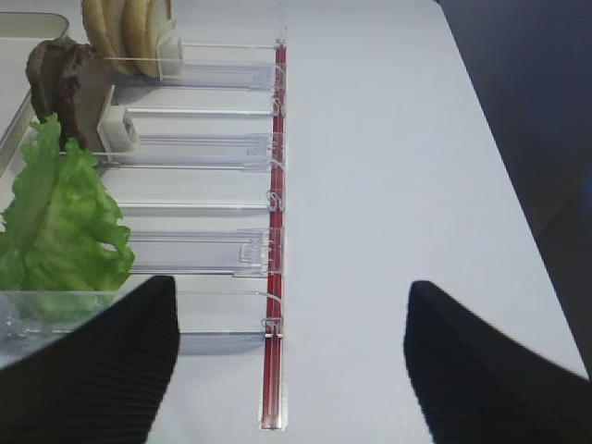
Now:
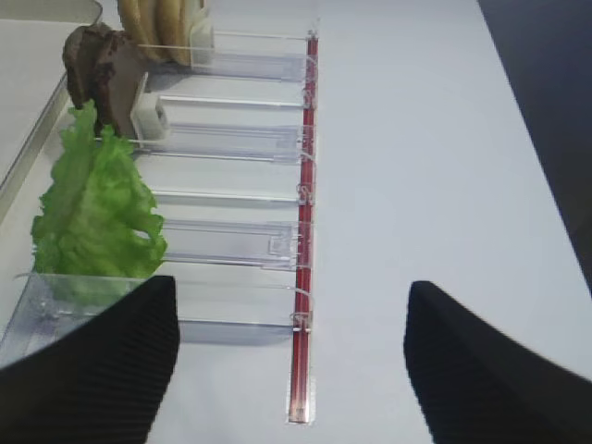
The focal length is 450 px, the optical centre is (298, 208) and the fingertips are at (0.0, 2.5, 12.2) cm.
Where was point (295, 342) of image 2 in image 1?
[267, 348]
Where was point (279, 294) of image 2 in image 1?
[251, 301]
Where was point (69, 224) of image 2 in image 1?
[35, 240]
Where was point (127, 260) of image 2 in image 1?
[94, 274]
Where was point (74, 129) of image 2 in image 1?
[37, 144]
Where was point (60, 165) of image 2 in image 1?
[22, 179]
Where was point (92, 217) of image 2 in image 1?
[58, 232]
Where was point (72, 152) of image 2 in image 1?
[34, 166]
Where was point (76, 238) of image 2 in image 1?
[42, 254]
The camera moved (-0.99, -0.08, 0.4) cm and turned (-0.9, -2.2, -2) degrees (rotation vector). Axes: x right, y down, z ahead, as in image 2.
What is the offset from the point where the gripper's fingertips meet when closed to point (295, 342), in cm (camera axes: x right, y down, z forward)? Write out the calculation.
Match in image 1: (267, 348)
Lens distortion: small
Corrected for the turn = (267, 348) rotated by (0.9, 2.2, 2) degrees = (280, 339)
Parallax in x = 280 - 295 = -15 px
Pixels from centre = 280 - 298 = -18 px
Depth = (focal length * move right - pixels from centre * move ahead) / parallax = (450 * (-0.99) - (-18) * 0.4) / (-15) = (-445.5 - (-7.2)) / (-15) = -438.3 / (-15) = 29.2 cm
Right of the camera = (x - centre x) * depth / focal length = (295 - 298) * 29.2 / 450 = -0.2 cm
Down from the camera = (y - centre y) * depth / focal length = (342 - 208) * 29.2 / 450 = 8.7 cm
From the fingertips = (right, down, depth) - fingertips = (-0.2, 8.7, 29.2) - (0.0, 2.5, 12.2) = (-0.2, 6.2, 17.0) cm
Between the fingers? no
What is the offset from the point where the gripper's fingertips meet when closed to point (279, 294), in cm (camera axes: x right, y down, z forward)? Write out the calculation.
Match in image 1: (251, 301)
Lens distortion: small
Corrected for the turn = (251, 301) rotated by (0.9, 2.2, 2) degrees = (265, 292)
Parallax in x = 265 - 279 = -14 px
Pixels from centre = 265 - 298 = -33 px
Depth = (focal length * move right - pixels from centre * move ahead) / parallax = (450 * (-0.99) - (-33) * 0.4) / (-14) = (-445.5 - (-13.2)) / (-14) = -432.3 / (-14) = 30.9 cm
Right of the camera = (x - centre x) * depth / focal length = (279 - 298) * 30.9 / 450 = -1.3 cm
Down from the camera = (y - centre y) * depth / focal length = (294 - 208) * 30.9 / 450 = 5.9 cm
From the fingertips = (right, down, depth) - fingertips = (-1.3, 5.9, 30.9) - (0.0, 2.5, 12.2) = (-1.3, 3.4, 18.7) cm
Between the fingers? no
